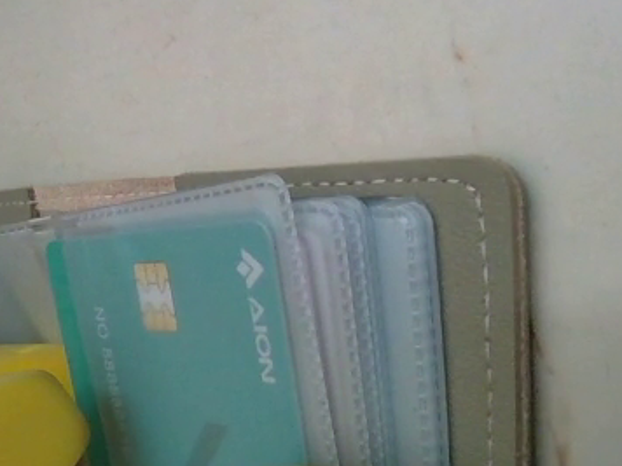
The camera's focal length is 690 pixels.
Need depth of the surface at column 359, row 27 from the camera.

Estimated at 9.0 centimeters.

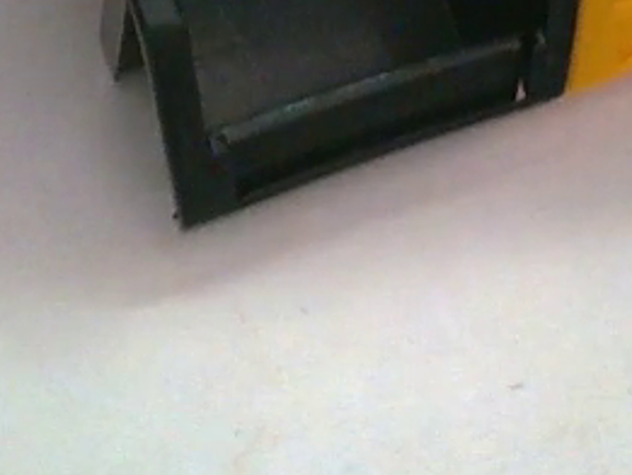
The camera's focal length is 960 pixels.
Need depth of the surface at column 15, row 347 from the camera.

Estimated at 26.4 centimeters.

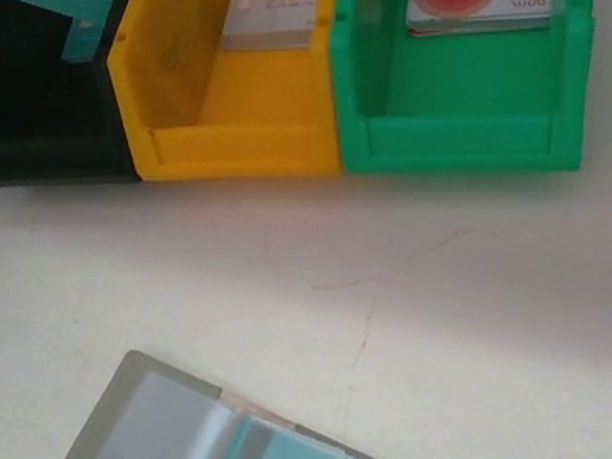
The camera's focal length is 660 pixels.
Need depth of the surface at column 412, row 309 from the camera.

Estimated at 33.1 centimeters.

